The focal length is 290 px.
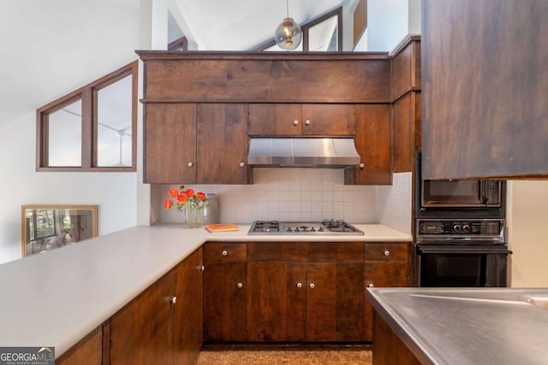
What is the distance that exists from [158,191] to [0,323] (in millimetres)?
2084

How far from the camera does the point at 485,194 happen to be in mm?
2146

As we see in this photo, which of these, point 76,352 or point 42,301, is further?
point 42,301

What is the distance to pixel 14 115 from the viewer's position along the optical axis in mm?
3578

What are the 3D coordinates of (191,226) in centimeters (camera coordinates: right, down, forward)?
(-77, 41, 265)

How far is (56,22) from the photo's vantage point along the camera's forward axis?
2736 millimetres

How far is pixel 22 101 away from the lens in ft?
11.4

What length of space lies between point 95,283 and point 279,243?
4.54 ft

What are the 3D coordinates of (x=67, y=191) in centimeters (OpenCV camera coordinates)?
(-265, 12, 367)

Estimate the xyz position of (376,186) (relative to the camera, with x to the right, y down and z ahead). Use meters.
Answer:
(1.06, 0.04, 2.96)

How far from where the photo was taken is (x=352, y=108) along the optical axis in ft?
8.44

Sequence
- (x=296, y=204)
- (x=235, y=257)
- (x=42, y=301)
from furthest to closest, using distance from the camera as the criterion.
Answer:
(x=296, y=204), (x=235, y=257), (x=42, y=301)

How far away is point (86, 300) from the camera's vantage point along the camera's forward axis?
3.37 ft

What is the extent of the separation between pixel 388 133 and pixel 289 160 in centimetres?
95

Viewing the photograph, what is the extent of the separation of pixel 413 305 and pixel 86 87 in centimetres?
415

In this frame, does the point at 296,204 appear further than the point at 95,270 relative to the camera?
Yes

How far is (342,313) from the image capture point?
2.32 meters

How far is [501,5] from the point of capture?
429mm

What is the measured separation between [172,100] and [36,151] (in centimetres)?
244

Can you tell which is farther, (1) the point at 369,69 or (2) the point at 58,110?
(2) the point at 58,110

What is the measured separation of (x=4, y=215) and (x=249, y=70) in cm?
372

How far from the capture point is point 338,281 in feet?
7.59

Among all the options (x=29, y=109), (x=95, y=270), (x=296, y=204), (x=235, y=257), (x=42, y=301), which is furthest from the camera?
(x=29, y=109)
